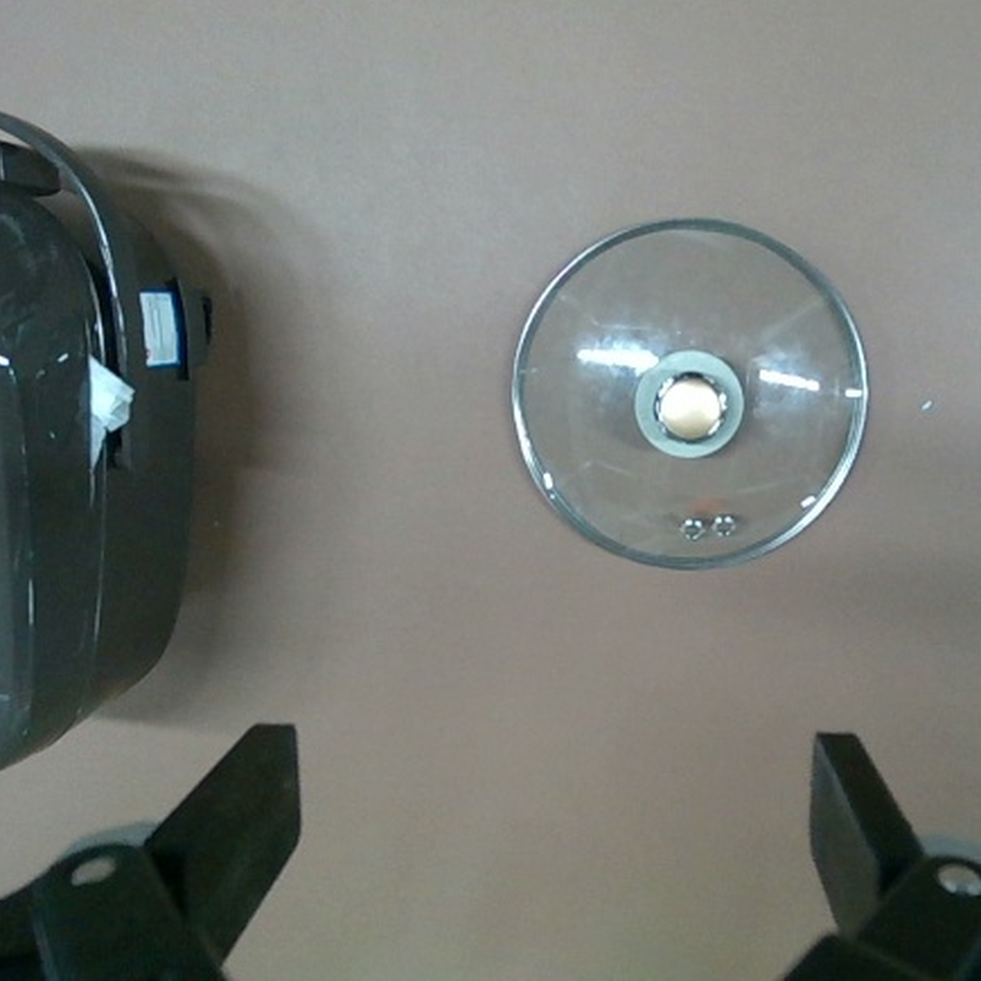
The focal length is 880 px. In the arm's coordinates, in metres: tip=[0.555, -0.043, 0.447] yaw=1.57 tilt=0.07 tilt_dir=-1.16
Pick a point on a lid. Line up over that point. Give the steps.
Lid: at (691, 389)
Going straight down, the gripper lands at: (638, 463)
Gap right in the picture ≈ 0.036 m
Gap up in the picture ≈ 0.053 m
Picture right, in the arm's axes = (cos(yaw), sin(yaw)) = (cos(1.57), sin(1.57)) = (0.001, 1.000)
Picture up, in the arm's axes = (-sin(yaw), cos(yaw)) = (-1.000, 0.001)
Move = gap right × picture right + gap up × picture up = 0.036 × (0.001, 1.000) + 0.053 × (-1.000, 0.001) = (-0.053, 0.036) m
Target = tip + move = (0.555, -0.043) + (-0.053, 0.036) = (0.502, -0.007) m
Distance to move = √((-0.053)² + 0.036²) = 0.064 m
Lined up before the move (within 0.02 m)? 0.064 ≥ 0.02, so no
